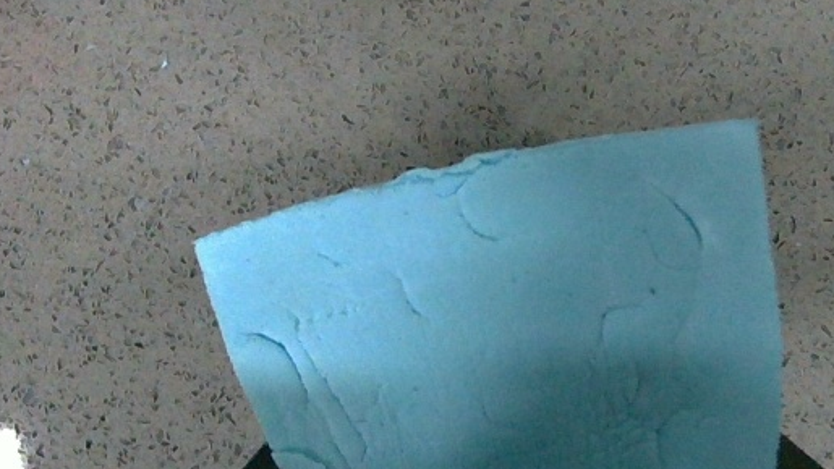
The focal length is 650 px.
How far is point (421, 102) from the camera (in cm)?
19.9
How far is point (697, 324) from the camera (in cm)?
6.9
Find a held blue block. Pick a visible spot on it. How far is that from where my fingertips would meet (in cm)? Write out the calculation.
Where the fingertips would meet: pixel (517, 374), depth ~ 10.2 cm
Held blue block: pixel (519, 377), depth ~ 7.0 cm
Ahead = object depth - fingertip depth = 7.0 - 10.2 = -3.2 cm
Right of the fingertips ~ -0.3 cm
Down from the fingertips ~ -0.5 cm
Straight-line distance = sqrt(ahead**2 + right**2 + down**2) = sqrt((-3.2)**2 + (-0.3)**2 + (-0.5)**2) = 3.3 cm
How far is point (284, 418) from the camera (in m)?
0.073
